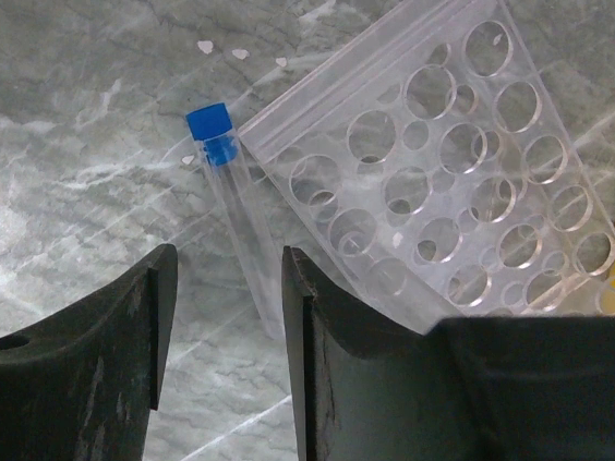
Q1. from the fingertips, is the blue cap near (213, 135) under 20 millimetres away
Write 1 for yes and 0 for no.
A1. 0

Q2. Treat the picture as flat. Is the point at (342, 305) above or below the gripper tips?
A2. below

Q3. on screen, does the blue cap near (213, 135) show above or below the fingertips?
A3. above

